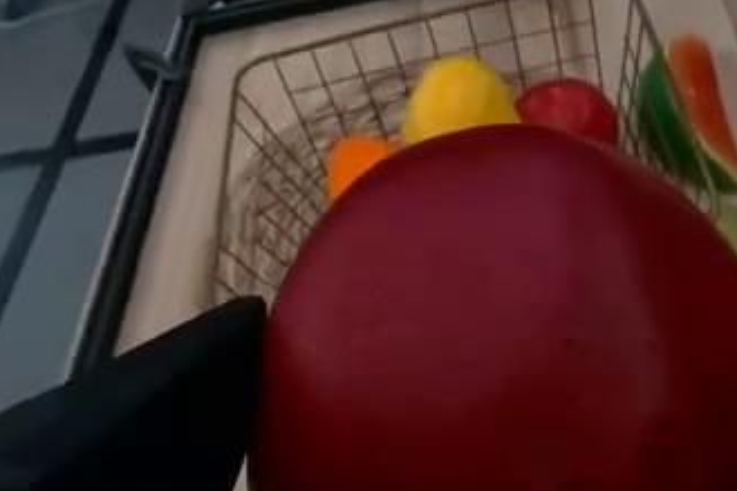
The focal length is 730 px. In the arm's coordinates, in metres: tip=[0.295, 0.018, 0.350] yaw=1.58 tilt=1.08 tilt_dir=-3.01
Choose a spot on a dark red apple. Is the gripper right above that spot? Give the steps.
Dark red apple: pixel (520, 447)
Where the gripper would land: (531, 337)
Gap right in the picture ≈ 0.000 m
Gap up in the picture ≈ -0.025 m
Picture right, in the arm's axes = (cos(yaw), sin(yaw)) = (cos(1.58), sin(1.58)) = (-0.009, 1.000)
Picture up, in the arm's axes = (-sin(yaw), cos(yaw)) = (-1.000, -0.009)
Move = gap right × picture right + gap up × picture up = 0.000 × (-0.009, 1.000) + (-0.025) × (-1.000, -0.009) = (0.025, 0.000) m
New position = tip + move = (0.295, 0.018) + (0.025, 0.000) = (0.320, 0.018) m
Length of the move = √(0.025² + 0.000²) = 0.025 m
Lined up (within 0.02 m)? 0.025 ≥ 0.02, so no
